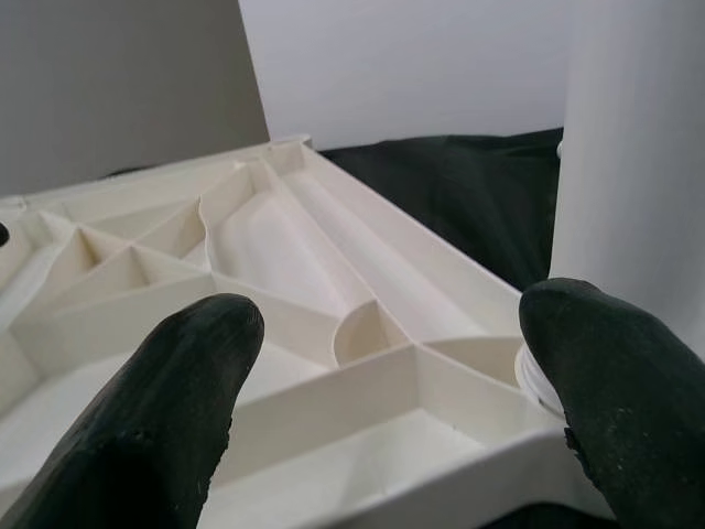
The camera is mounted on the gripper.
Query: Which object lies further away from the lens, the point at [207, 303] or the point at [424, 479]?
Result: The point at [424, 479]
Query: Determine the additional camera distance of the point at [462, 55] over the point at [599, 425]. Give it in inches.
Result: Roughly 16.5 inches
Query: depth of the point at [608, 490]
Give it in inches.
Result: Roughly 2.8 inches
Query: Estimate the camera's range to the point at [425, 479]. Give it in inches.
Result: Roughly 4.4 inches
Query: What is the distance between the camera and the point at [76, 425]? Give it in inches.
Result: Roughly 2.4 inches
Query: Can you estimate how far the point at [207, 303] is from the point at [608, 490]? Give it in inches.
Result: Roughly 3.1 inches
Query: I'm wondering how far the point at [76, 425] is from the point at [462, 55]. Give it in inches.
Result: Roughly 20.6 inches
